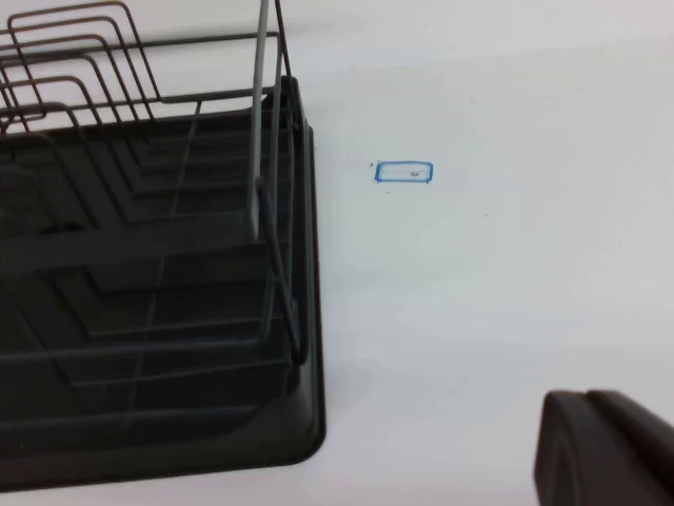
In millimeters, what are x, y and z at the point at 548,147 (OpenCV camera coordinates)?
(143, -80, 432)

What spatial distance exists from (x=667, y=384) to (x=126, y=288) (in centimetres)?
27.1

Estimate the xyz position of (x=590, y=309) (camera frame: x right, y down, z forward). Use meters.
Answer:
(0.130, 0.022, 0.327)

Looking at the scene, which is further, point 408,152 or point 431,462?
point 408,152

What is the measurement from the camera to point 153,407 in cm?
26.1

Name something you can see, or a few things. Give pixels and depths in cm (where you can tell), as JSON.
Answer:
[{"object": "rack", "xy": [149, 264]}, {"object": "desk", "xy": [495, 274], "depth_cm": 34.9}]

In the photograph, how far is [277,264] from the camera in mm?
239

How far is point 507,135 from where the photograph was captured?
445mm

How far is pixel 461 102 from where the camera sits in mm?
480

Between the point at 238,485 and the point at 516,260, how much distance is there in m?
0.191

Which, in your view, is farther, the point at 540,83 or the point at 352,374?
the point at 540,83

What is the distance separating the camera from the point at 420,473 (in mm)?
268

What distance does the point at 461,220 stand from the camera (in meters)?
0.384

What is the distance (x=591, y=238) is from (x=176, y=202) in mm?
241

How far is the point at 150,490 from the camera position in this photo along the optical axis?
269 millimetres

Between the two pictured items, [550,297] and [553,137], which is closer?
[550,297]

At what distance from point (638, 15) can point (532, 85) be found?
0.391 feet

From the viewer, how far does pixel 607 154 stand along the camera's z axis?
421 mm
